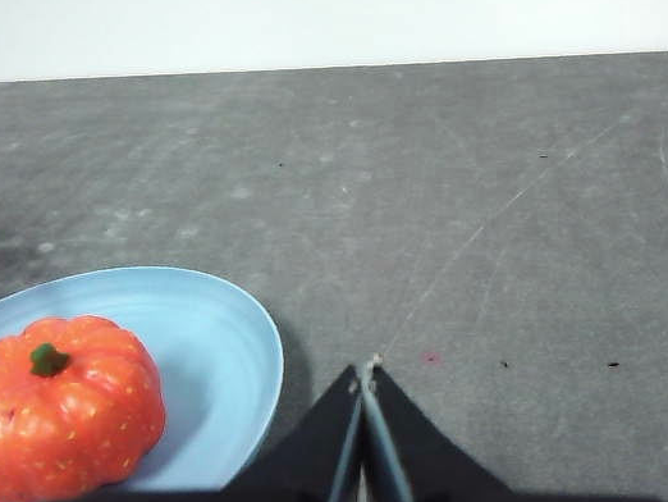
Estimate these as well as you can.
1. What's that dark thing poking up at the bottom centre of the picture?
It looks like the tips of the gripper's two dark fingers.
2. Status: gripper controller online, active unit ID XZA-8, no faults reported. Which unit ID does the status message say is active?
Unit XZA-8
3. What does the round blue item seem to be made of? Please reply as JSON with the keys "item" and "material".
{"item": "round blue item", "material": "plastic"}
4. I need to know which of the point at 472,69 and the point at 571,268 is farther from the camera. Reply in plain English.
My answer is the point at 472,69.
5. Depth-wise, which is further back, the plate located at 225,334 or the point at 575,64? Reply in plain English.
The point at 575,64, by depth.
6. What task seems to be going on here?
The gripper seems to be either placing a toy pumpkin on a plate or getting ready to pick it up.
